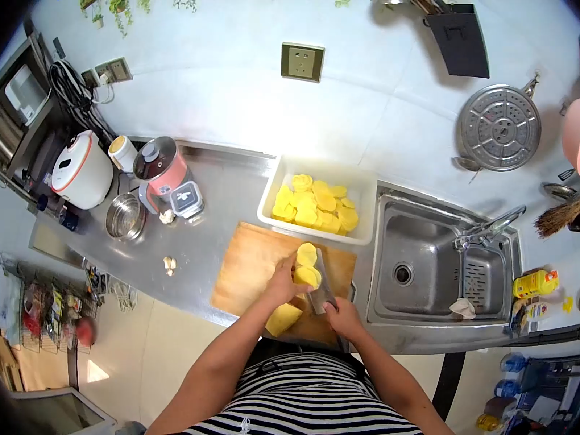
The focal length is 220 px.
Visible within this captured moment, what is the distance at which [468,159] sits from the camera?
41.5 cm

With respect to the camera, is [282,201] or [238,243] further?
[282,201]

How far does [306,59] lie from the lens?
0.362m

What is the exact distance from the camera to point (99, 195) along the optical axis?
0.622 metres

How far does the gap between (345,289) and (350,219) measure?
0.209 meters

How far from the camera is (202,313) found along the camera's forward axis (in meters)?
0.555

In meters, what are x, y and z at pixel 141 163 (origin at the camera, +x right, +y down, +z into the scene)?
(-0.492, -0.176, 0.604)

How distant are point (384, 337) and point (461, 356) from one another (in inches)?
56.34

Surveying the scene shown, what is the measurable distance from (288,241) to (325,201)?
0.158 meters

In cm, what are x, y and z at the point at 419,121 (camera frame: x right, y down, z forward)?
(30.8, -23.3, 43.3)

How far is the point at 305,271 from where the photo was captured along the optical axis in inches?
21.79

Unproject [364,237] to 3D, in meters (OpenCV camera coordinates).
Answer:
(0.206, 0.054, 0.590)

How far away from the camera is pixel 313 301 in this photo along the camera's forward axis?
53.3cm

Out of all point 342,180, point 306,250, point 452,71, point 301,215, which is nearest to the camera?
point 452,71

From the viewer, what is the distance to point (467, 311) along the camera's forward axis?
1.885ft

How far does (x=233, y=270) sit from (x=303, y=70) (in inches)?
20.49

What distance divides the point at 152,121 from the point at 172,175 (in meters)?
0.296

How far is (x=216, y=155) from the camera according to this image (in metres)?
0.740

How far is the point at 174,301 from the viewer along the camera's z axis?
0.554 metres

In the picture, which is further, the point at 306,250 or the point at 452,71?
the point at 306,250

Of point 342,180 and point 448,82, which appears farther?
point 342,180

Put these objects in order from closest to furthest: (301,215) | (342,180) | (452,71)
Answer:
1. (452,71)
2. (301,215)
3. (342,180)

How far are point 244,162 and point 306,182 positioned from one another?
0.225 meters
